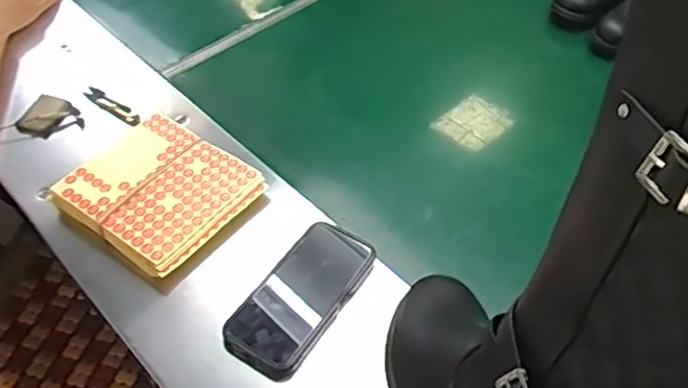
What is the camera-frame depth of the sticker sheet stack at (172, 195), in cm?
70.4
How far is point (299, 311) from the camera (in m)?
0.622
